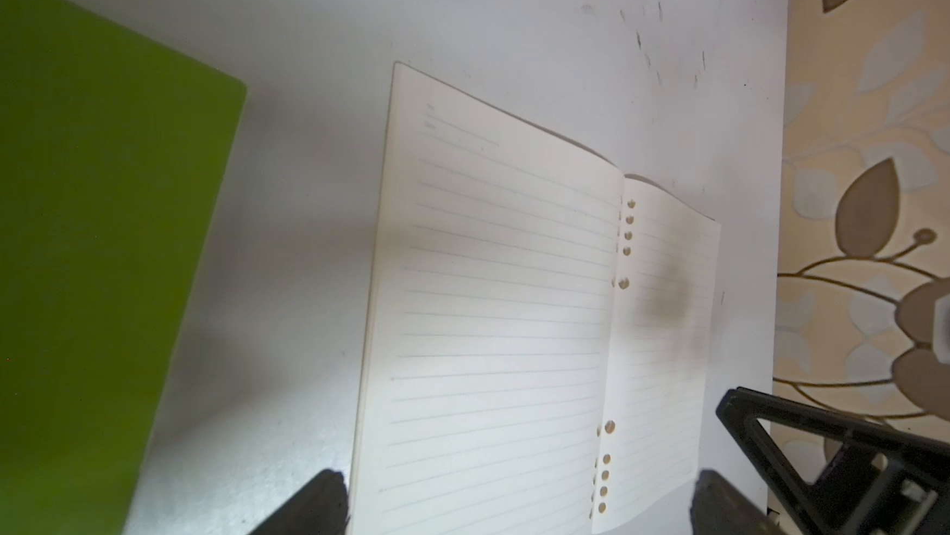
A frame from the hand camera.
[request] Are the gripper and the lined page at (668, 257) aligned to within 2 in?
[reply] Nope
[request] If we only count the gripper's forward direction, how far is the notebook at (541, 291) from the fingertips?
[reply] 0.104 m
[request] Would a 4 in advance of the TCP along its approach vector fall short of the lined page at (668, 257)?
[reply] Yep
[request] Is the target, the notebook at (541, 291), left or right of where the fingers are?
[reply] Right
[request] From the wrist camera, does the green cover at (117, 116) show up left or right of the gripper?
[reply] Left
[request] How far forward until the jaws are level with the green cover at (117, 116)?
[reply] 0.035 m
